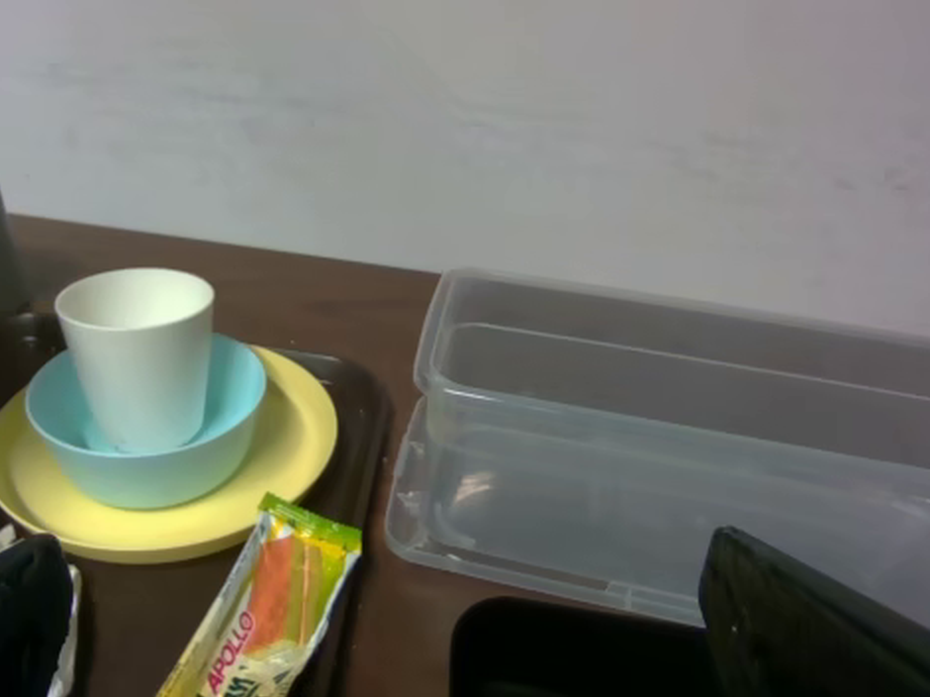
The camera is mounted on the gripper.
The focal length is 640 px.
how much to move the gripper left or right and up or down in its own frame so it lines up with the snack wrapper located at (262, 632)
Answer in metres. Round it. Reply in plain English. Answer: To center the snack wrapper located at (262, 632) on the tool axis, the gripper moves 0.04 m to the left and 0.13 m down.
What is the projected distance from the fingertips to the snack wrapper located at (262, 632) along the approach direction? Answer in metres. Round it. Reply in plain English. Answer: In the gripper's forward direction, the gap from the tips to the snack wrapper located at (262, 632) measures 0.11 m.
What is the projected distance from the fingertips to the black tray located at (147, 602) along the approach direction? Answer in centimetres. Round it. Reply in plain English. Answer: The forward distance from the fingertips along the approach axis to the black tray located at (147, 602) is 13 cm.
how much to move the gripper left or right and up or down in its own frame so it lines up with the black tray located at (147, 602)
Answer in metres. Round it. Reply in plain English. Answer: In the tool frame, pointing the fingers straight at the black tray located at (147, 602) calls for a shift of 0.10 m to the left and 0.14 m down.
